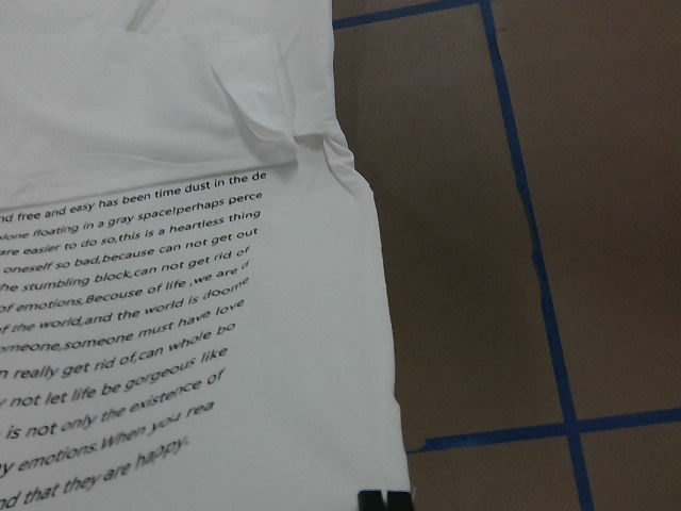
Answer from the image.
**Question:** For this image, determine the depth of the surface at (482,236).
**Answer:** about 423 mm

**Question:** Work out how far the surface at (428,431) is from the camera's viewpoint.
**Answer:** about 397 mm

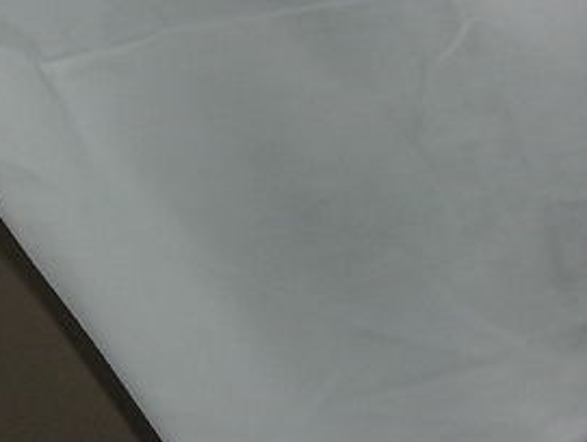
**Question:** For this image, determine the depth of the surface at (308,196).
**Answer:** about 397 mm

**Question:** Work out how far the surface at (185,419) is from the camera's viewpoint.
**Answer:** about 352 mm

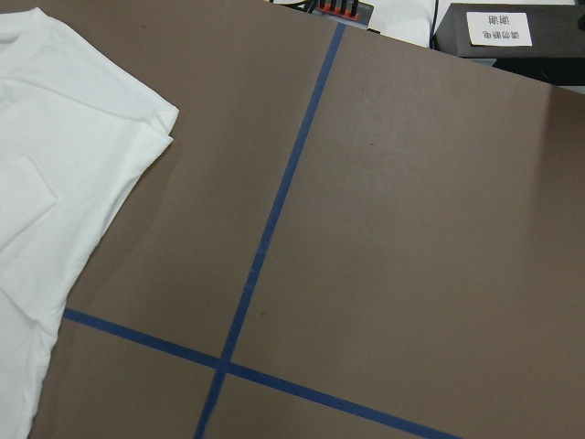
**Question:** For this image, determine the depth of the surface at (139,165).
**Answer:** about 429 mm

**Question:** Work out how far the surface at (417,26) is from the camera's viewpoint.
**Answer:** about 614 mm

